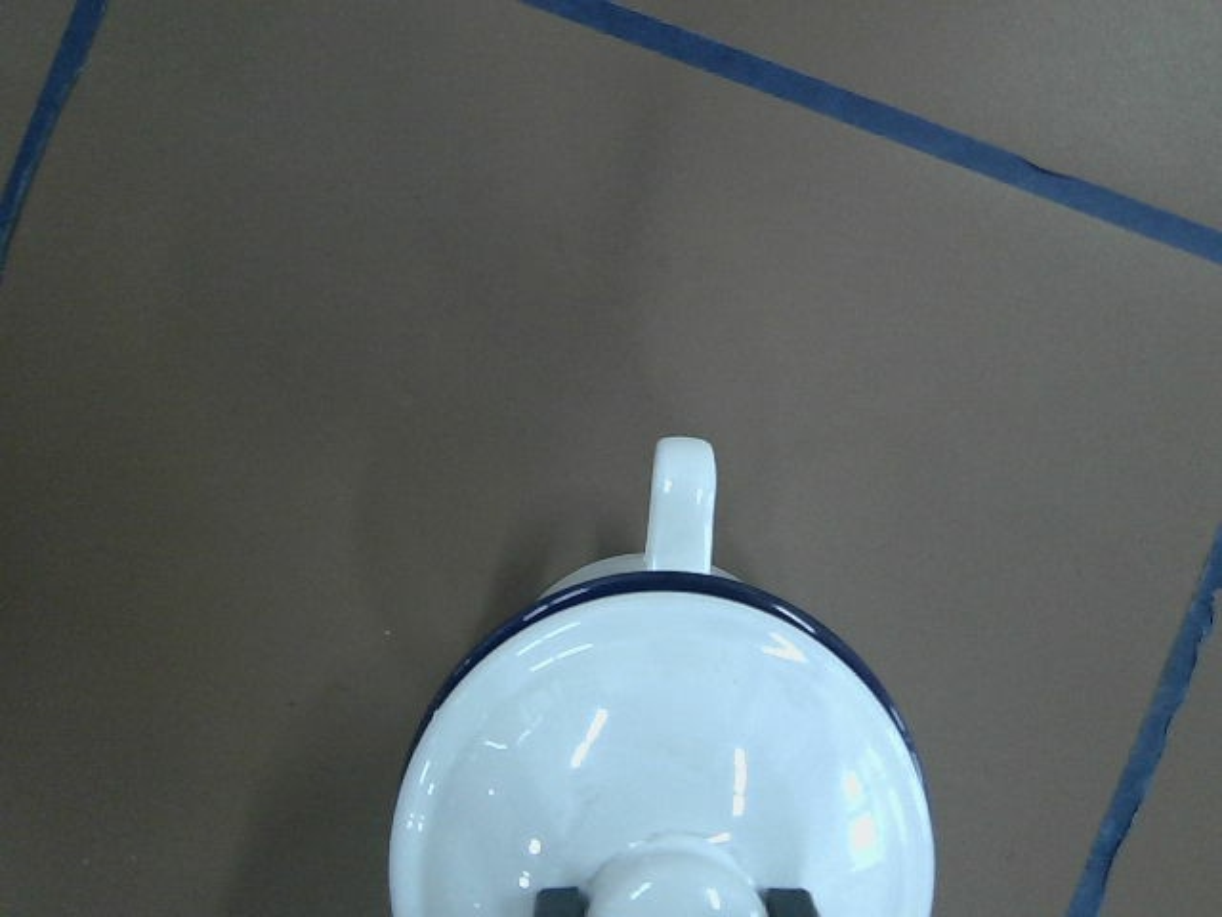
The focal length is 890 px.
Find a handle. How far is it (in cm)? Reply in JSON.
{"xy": [684, 467], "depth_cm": 20.2}
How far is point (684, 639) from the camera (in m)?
0.171
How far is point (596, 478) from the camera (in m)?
0.284
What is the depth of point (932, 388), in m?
0.281
